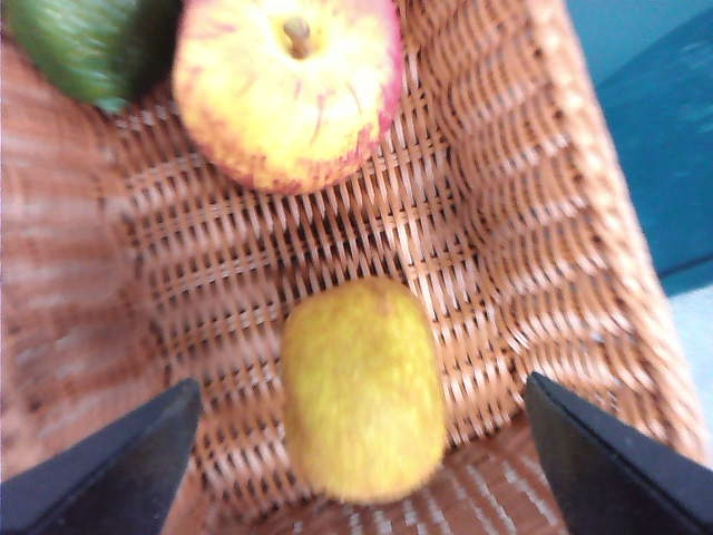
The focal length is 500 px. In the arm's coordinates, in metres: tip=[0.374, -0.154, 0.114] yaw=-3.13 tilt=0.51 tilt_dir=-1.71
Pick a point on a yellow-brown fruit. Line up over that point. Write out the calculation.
Yellow-brown fruit: at (358, 378)
Where the gripper would land: (361, 381)
Offset right in the picture ≈ -0.001 m
Offset up in the picture ≈ 0.001 m
Picture right, in the arm's axes = (cos(yaw), sin(yaw)) = (cos(-3.13), sin(-3.13)) = (-1.000, -0.012)
Picture up, in the arm's axes = (-sin(yaw), cos(yaw)) = (0.012, -1.000)
Move = offset right · picture right + offset up · picture up = -0.001 · (-1.000, -0.012) + 0.001 · (0.012, -1.000) = (0.001, -0.001) m
New position = tip + move = (0.374, -0.154) + (0.001, -0.001) = (0.375, -0.155) m
Length of the move = √(0.001² + (-0.001)²) = 0.001 m
Lined up already (within 0.02 m)? 0.001 < 0.02, so yes
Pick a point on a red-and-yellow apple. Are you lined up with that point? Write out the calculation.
Red-and-yellow apple: at (286, 88)
Where the gripper would land: (361, 381)
Offset right in the picture ≈ -0.022 m
Offset up in the picture ≈ 0.079 m
Picture right, in the arm's axes = (cos(yaw), sin(yaw)) = (cos(-3.13), sin(-3.13)) = (-1.000, -0.012)
Picture up, in the arm's axes = (-sin(yaw), cos(yaw)) = (0.012, -1.000)
Move = offset right · picture right + offset up · picture up = -0.022 · (-1.000, -0.012) + 0.079 · (0.012, -1.000) = (0.023, -0.079) m
New position = tip + move = (0.374, -0.154) + (0.023, -0.079) = (0.397, -0.233) m
Length of the move = √(0.023² + (-0.079)²) = 0.082 m
Lined up (within 0.02 m)? 0.082 ≥ 0.02, so no
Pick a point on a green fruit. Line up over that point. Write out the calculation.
Green fruit: at (85, 46)
Where the gripper would land: (361, 381)
Offset right in the picture ≈ -0.086 m
Offset up in the picture ≈ 0.103 m
Picture right, in the arm's axes = (cos(yaw), sin(yaw)) = (cos(-3.13), sin(-3.13)) = (-1.000, -0.012)
Picture up, in the arm's axes = (-sin(yaw), cos(yaw)) = (0.012, -1.000)
Move = offset right · picture right + offset up · picture up = -0.086 · (-1.000, -0.012) + 0.103 · (0.012, -1.000) = (0.087, -0.102) m
New position = tip + move = (0.374, -0.154) + (0.087, -0.102) = (0.461, -0.256) m
Length of the move = √(0.087² + (-0.102)²) = 0.134 m
Lined up already (within 0.02 m)? 0.134 ≥ 0.02, so no
